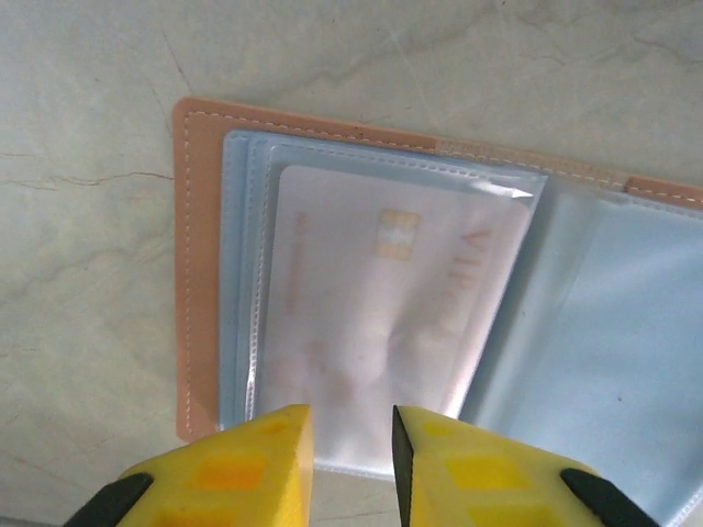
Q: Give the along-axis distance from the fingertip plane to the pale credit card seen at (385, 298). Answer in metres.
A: 0.034
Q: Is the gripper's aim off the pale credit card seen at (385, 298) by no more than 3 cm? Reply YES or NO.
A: YES.
